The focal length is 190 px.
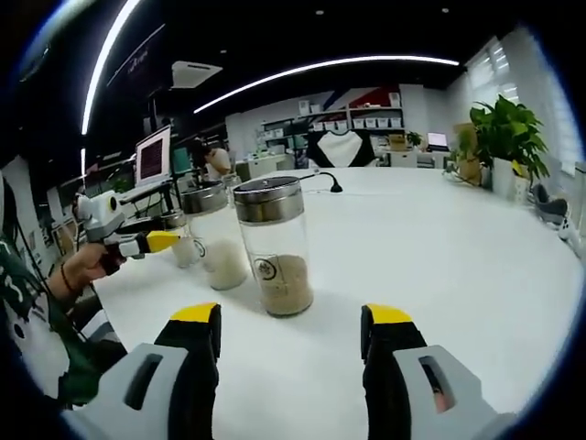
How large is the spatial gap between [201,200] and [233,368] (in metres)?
0.158

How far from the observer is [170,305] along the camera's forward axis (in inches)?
7.34

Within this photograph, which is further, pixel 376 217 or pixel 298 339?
pixel 376 217

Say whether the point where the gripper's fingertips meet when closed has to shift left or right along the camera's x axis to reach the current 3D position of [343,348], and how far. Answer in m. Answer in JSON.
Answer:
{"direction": "right", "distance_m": 0.030}

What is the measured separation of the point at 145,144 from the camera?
703 mm

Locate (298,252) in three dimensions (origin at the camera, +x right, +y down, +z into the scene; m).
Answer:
(0.005, 0.025, 0.148)

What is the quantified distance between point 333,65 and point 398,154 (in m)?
2.892

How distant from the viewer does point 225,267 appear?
0.673 feet

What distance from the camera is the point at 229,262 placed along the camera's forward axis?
0.208m

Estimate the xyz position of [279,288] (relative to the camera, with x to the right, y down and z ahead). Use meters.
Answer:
(-0.010, 0.056, 0.152)

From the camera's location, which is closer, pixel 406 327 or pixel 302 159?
pixel 406 327

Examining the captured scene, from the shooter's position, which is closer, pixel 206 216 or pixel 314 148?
pixel 206 216

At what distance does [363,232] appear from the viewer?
30.5cm

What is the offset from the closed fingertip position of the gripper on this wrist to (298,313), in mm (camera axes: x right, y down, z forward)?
(-4, 35, 41)

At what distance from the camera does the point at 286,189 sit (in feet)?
0.422

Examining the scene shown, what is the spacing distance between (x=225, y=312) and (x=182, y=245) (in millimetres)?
138

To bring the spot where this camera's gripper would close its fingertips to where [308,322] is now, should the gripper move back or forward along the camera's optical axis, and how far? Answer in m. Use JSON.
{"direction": "forward", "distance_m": 0.031}

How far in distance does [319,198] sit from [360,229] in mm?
223

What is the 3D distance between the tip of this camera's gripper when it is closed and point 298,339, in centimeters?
4.8

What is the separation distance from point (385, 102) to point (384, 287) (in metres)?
5.178

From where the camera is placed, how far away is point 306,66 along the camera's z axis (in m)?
2.904

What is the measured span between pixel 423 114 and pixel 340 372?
5.294 m

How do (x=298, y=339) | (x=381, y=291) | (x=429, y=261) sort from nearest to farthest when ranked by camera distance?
(x=298, y=339) < (x=381, y=291) < (x=429, y=261)

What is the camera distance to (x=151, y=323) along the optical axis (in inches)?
6.13

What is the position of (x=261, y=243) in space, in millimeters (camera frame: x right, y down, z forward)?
(-22, 17, 139)

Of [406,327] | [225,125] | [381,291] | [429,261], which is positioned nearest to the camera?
[406,327]

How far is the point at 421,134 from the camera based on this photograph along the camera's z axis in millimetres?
3569
